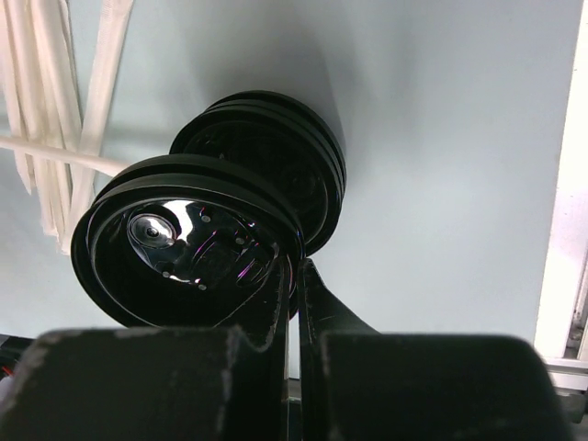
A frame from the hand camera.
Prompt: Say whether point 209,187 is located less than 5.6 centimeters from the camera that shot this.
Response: no

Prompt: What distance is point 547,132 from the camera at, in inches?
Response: 6.3 inches from the camera.

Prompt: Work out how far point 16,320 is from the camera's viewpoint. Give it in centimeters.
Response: About 51.9 centimeters.

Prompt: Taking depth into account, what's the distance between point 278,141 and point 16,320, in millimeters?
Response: Estimated: 565 millimeters.

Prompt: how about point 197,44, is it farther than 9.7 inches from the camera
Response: no

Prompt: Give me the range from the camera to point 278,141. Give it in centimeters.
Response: Roughly 16.7 centimeters.

